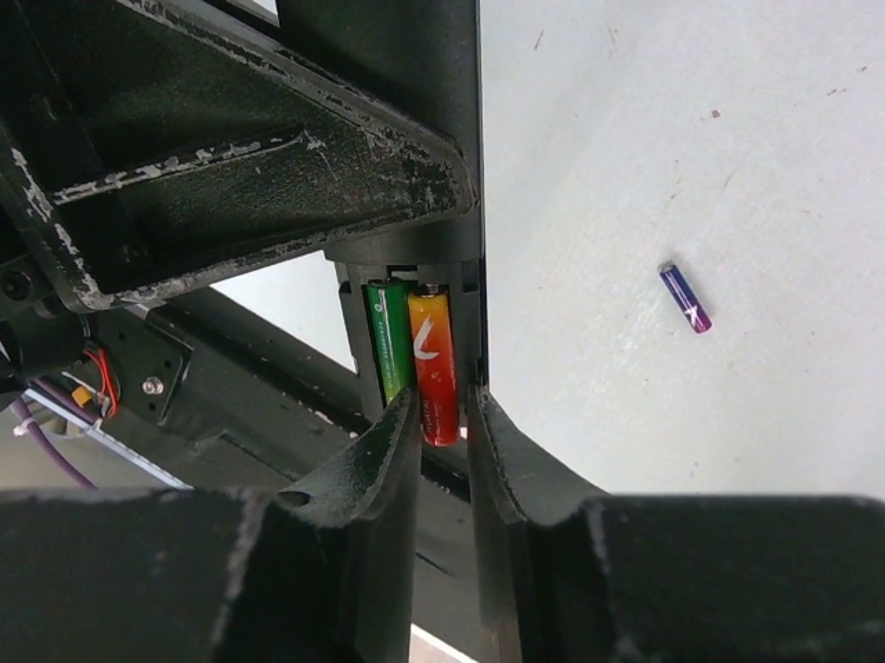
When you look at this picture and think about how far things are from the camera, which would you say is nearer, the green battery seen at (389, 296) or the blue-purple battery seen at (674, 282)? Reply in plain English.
Comparing the green battery seen at (389, 296) with the blue-purple battery seen at (674, 282), the nearer to the camera is the green battery.
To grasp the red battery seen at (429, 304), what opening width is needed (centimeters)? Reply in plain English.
To fit around the red battery seen at (429, 304), the fingers should spread 1.0 centimeters.
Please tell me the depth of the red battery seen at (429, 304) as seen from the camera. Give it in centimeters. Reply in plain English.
From where the picture was taken, the red battery seen at (429, 304) is about 13.4 centimeters away.
